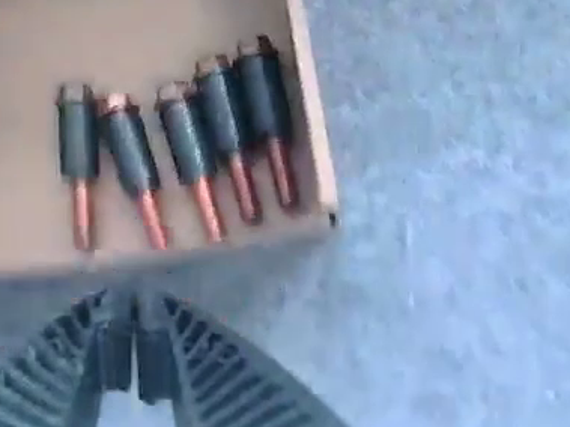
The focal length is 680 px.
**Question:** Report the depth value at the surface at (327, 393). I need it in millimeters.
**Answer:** 291 mm.

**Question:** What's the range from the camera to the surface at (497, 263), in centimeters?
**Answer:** 28.7 cm.

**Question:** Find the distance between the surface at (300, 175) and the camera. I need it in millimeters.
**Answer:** 303 mm.

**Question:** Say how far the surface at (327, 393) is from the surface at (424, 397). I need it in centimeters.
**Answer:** 3.9 cm.

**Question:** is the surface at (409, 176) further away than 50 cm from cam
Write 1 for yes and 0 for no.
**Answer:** 0

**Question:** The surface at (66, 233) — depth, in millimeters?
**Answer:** 319 mm.

